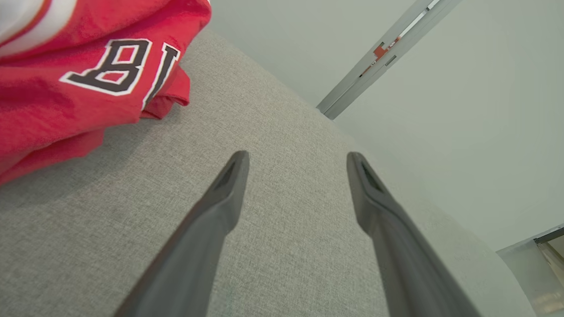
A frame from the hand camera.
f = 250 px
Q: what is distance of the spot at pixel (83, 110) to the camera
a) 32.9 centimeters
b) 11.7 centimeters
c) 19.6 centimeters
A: b
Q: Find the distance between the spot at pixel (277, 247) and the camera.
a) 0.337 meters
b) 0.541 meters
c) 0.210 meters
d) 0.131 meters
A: c
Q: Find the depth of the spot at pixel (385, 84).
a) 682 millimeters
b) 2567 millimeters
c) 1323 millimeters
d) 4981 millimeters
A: a
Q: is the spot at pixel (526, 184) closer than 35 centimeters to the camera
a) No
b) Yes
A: a
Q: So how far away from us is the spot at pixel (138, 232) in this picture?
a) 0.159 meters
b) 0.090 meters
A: a
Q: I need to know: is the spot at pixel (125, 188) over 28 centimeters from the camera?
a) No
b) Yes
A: a
